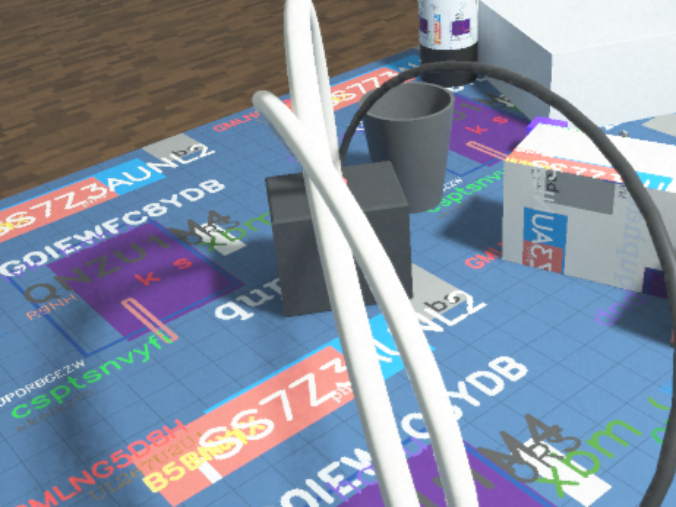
Question: Compare the depth of the bin located at (640, 9) and the box located at (594, 209). Which is farther? Use a full sentence.
Answer: Of the bin located at (640, 9) and the box located at (594, 209), the one farther from the camera is the bin.

Question: What's the camera depth reading for the spot at pixel (648, 291)? Use millimeters. A rough figure will do. Use a full sentence.
Answer: Looking through the camera, the spot at pixel (648, 291) is about 619 millimetres away.

Question: Find the depth of the spot at pixel (429, 250). Use millimeters. A rough figure will do. Use a full sentence.
Answer: The depth of the spot at pixel (429, 250) is 692 millimetres.

Question: What's the depth to the cup located at (413, 138)? Use millimeters. A rough figure will do. Use a full sentence.
Answer: From where the picture was taken, the cup located at (413, 138) is about 696 millimetres away.

